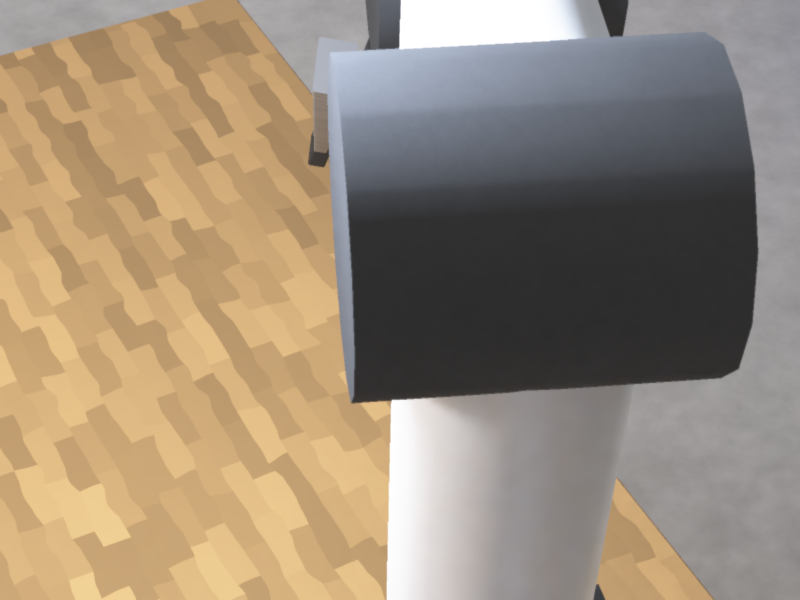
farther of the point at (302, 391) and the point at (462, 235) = The point at (302, 391).
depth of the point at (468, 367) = 55.6 centimetres.
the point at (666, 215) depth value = 53.7 centimetres.
